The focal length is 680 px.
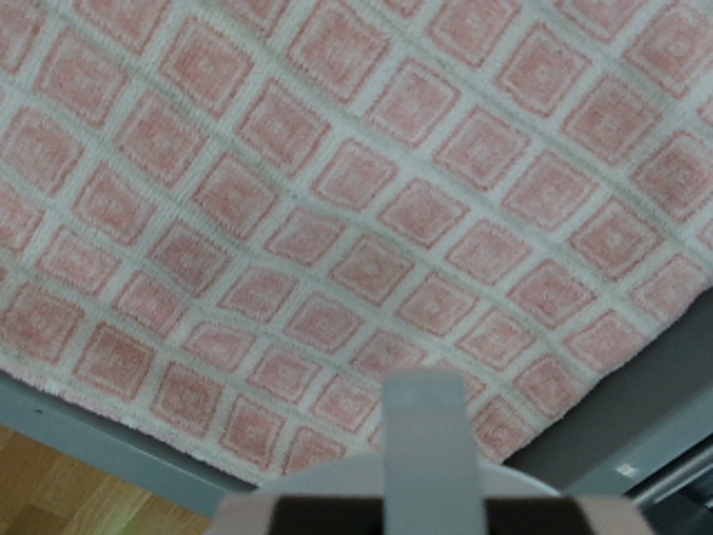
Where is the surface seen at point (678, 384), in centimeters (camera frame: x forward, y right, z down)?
(18.7, 8.4, 3.2)

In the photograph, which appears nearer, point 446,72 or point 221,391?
point 446,72

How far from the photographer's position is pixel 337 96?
0.515 ft

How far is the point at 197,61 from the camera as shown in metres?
0.157

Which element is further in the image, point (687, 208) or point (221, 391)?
point (221, 391)

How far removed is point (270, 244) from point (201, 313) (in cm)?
3.1

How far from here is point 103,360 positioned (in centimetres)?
18.9

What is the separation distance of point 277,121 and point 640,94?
8.7 centimetres

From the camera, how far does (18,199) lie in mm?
178

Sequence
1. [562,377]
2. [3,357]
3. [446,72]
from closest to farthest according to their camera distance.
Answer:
1. [446,72]
2. [3,357]
3. [562,377]

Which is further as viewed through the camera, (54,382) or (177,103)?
(54,382)

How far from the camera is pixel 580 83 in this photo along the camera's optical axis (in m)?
0.164

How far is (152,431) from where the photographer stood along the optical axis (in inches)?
7.63

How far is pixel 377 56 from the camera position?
0.501ft

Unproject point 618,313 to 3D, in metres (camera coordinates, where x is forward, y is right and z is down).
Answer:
(0.187, 0.068, 0.013)

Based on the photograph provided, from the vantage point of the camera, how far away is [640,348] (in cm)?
19.5

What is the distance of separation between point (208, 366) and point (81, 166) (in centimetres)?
6.8

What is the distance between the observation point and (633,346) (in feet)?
0.635

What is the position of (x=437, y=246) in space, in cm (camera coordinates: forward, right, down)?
(18.5, 1.9, -0.6)

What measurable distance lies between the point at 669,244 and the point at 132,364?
148 mm

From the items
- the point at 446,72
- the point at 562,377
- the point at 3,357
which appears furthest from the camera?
the point at 562,377

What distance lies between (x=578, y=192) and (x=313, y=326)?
0.269 ft
